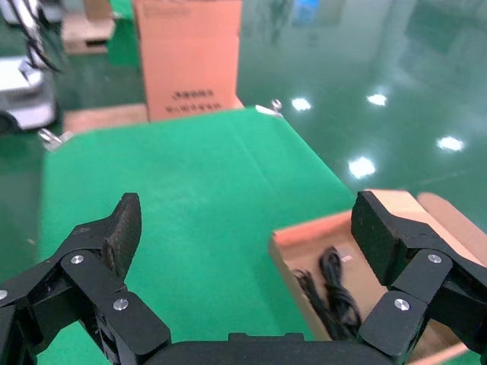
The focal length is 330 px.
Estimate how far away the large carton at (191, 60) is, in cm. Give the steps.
True size: about 42.6 cm
Edge pixels: (141, 60), (238, 60)
Size in the image = 238 - 141 = 97 px
Depth = focal length * true size / size in the image = 330 * 42.6 / 97 = 144.9 cm
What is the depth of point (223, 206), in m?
0.659
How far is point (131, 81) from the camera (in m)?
2.654
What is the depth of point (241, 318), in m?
0.493
